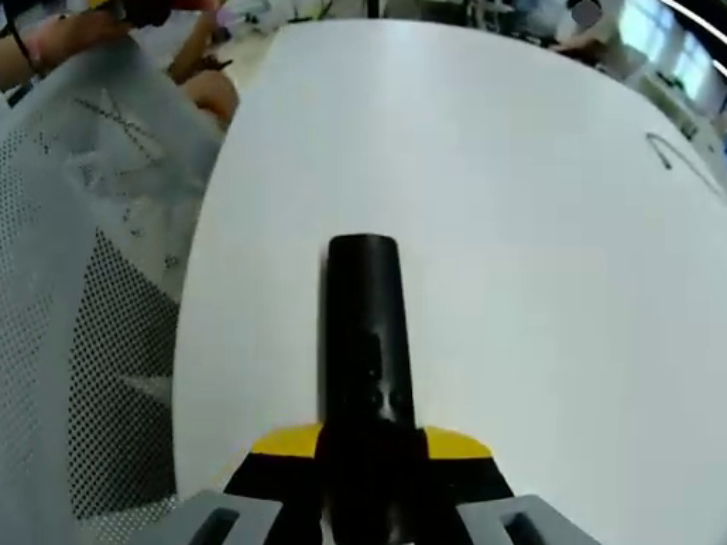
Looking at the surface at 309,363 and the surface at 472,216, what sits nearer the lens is the surface at 309,363.
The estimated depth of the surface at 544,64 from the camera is 40.7 centimetres.
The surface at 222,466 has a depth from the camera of 10.7 centimetres.
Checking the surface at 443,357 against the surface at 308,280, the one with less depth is the surface at 443,357.
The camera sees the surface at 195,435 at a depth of 11.3 centimetres.
